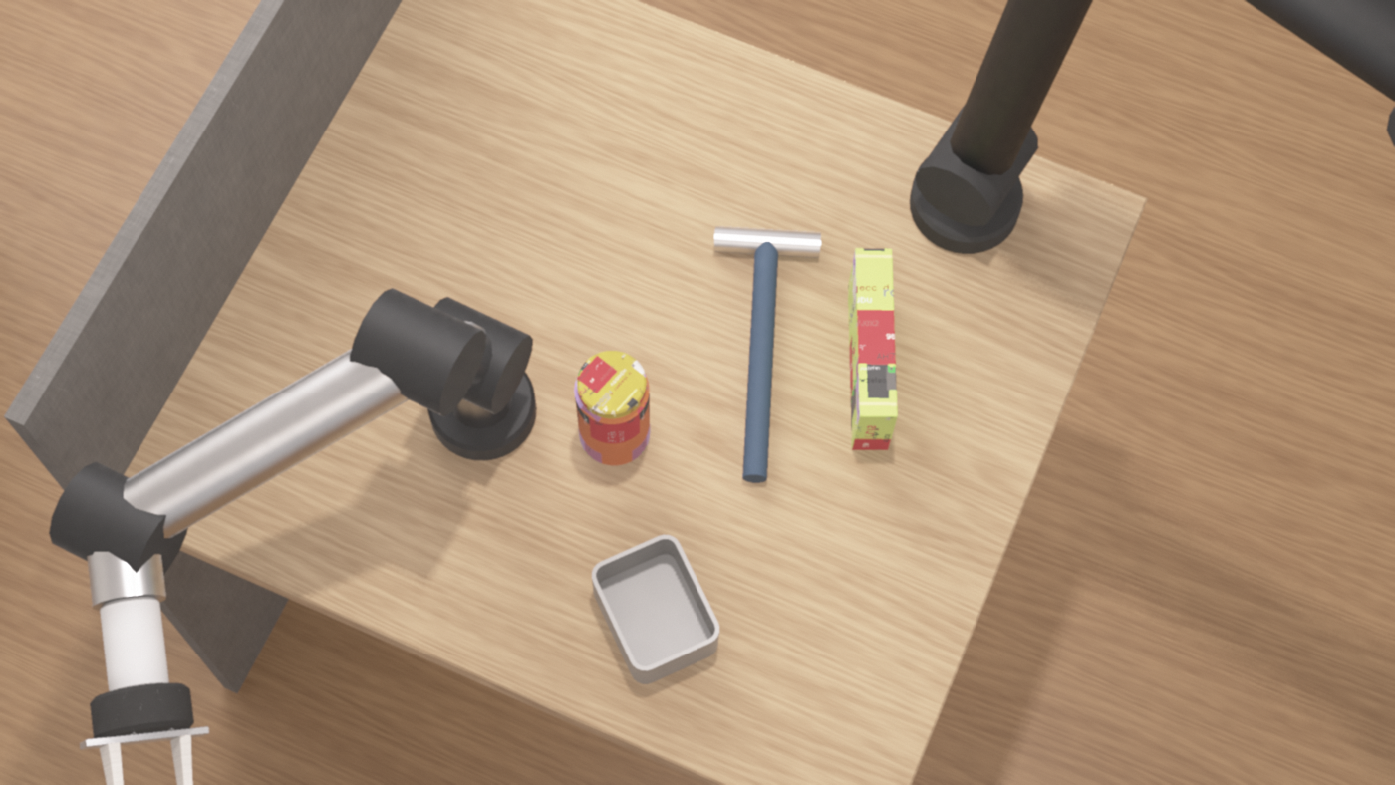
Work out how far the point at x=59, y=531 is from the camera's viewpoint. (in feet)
5.8 feet

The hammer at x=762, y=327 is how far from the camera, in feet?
6.8 feet

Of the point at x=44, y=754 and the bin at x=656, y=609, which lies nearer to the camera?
the bin at x=656, y=609

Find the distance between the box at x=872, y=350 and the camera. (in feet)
6.6 feet

